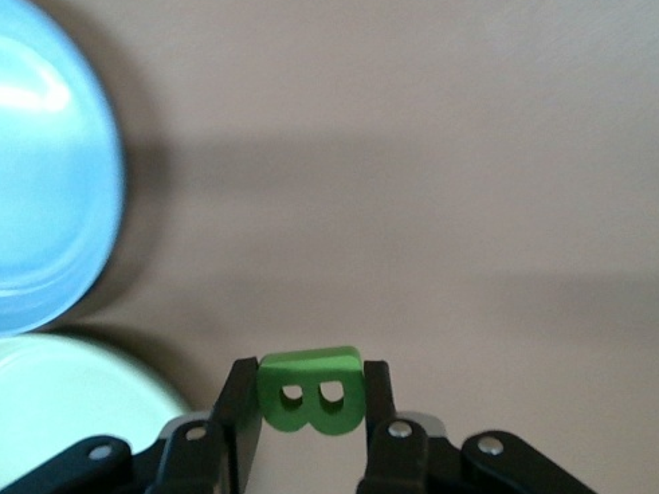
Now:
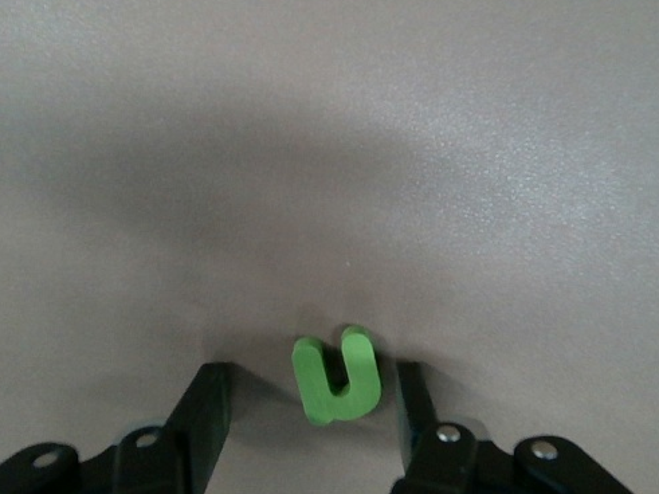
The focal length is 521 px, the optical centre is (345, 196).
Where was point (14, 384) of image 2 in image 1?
out of view
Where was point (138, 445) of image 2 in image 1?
on the gripper
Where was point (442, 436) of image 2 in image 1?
on the gripper
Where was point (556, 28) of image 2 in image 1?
out of view
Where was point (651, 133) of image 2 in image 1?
out of view
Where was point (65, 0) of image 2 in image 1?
out of view
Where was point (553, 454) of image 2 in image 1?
on the gripper
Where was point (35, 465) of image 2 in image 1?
on the gripper
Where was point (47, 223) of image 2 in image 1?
out of view
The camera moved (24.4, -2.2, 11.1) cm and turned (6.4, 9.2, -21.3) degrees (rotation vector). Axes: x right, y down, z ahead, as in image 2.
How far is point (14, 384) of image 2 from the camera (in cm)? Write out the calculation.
Same point in image 1: out of view, so can't triangulate
Depth ≈ 15.6 cm
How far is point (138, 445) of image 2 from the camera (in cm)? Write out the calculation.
Same point in image 1: it moves with the camera, so can't triangulate
Depth ≈ 11.1 cm
